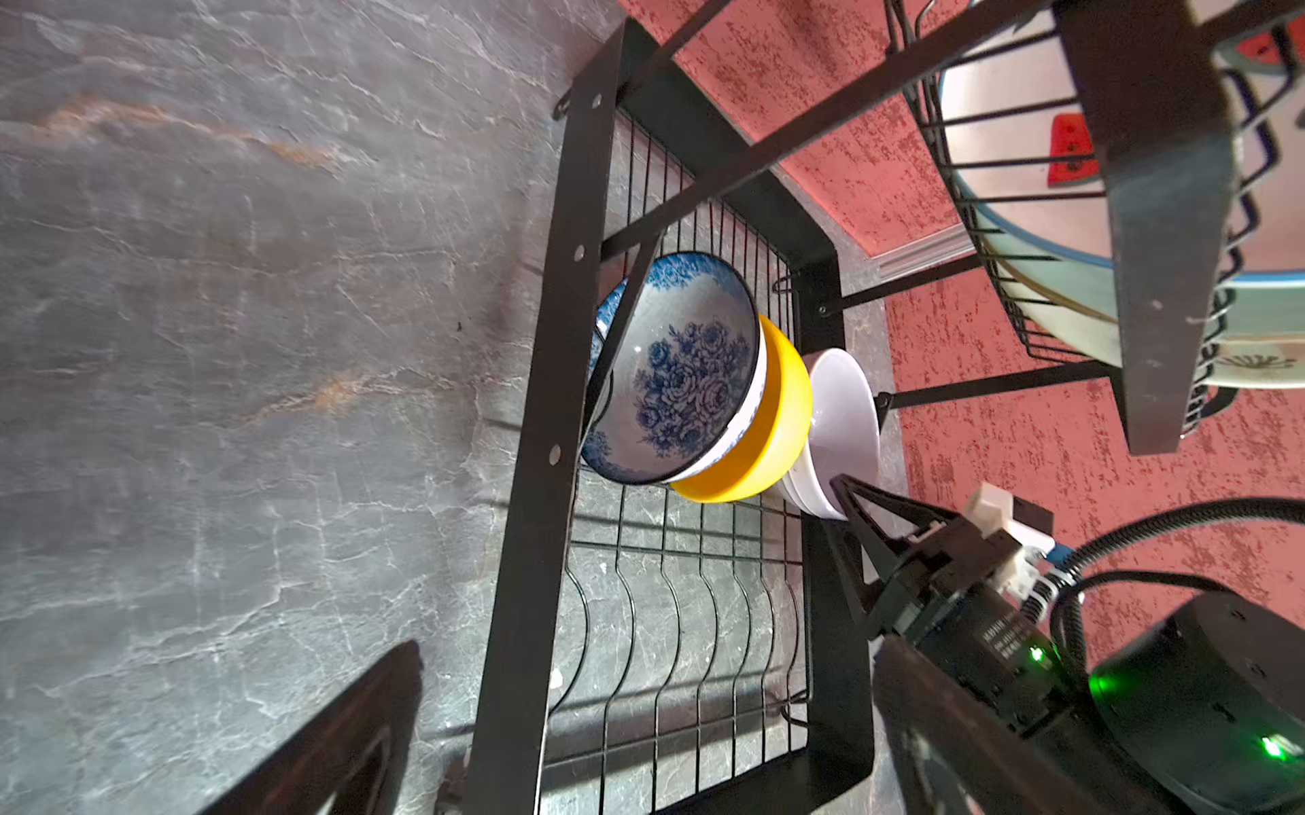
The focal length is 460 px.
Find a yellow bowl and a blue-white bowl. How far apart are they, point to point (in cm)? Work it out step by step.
Yellow bowl: at (754, 465), depth ≈ 25.0 cm
Blue-white bowl: at (677, 405), depth ≈ 27.3 cm
Gap in the image plane ≈ 5.1 cm
Depth gap = 27.3 − 25.0 = 2.3 cm
Total distance = √(gap in the image plane² + depth gap²) = √(5.1² + 2.3²) = 5.6 cm
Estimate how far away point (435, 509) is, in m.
0.21
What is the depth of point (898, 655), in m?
0.09
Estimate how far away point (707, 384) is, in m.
0.26
